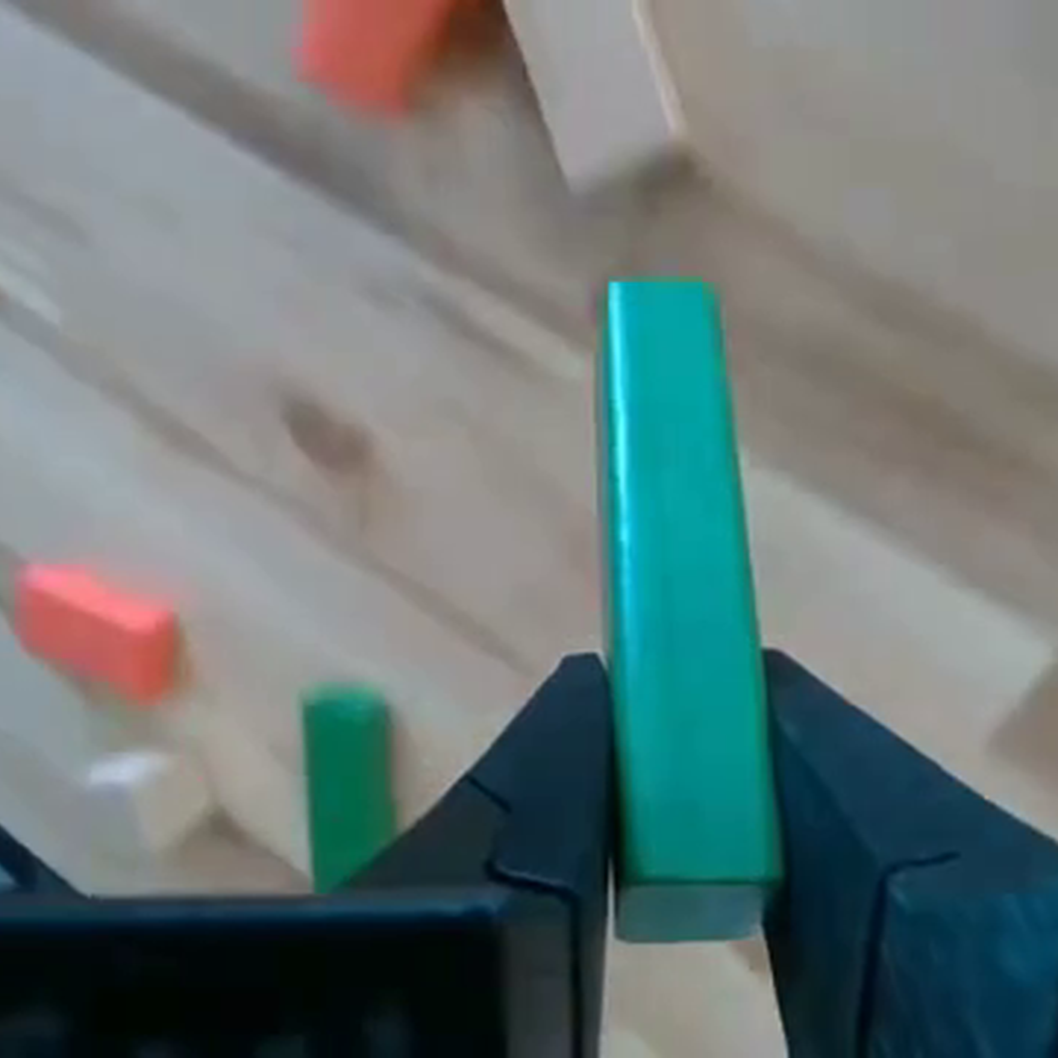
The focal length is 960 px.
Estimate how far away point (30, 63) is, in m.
0.302
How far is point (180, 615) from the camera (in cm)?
33.7
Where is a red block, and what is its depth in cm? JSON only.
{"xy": [101, 630], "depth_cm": 33.5}
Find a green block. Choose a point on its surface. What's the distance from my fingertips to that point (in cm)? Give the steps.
Where the fingertips would meet: at (669, 694), depth ≈ 10.9 cm
Green block: at (700, 847), depth ≈ 8.0 cm
Forward = object depth - fingertip depth = 8.0 - 10.9 = -2.9 cm
Right of the fingertips ≈ 0.0 cm
Down from the fingertips ≈ 0.8 cm
Total distance = √(forward² + right² + down²) = √((-2.9)² + 0.0² + 0.8²) = 3.0 cm
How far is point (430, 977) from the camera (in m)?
0.036
